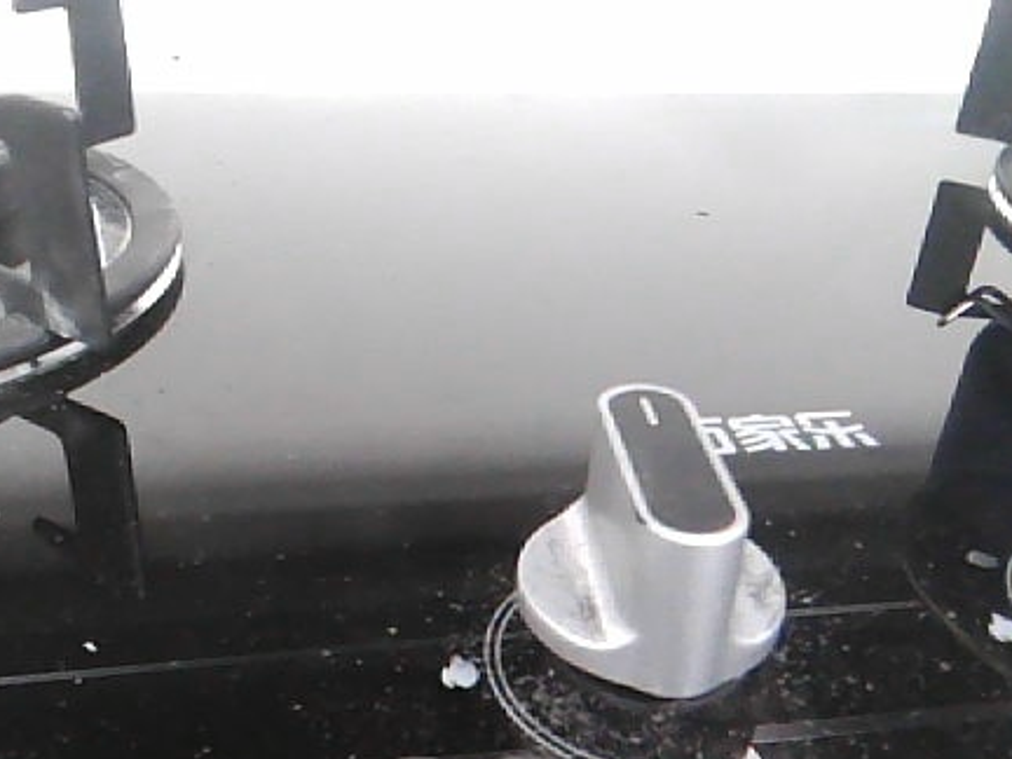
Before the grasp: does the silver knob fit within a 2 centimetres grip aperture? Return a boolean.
false

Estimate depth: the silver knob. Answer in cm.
16.0 centimetres

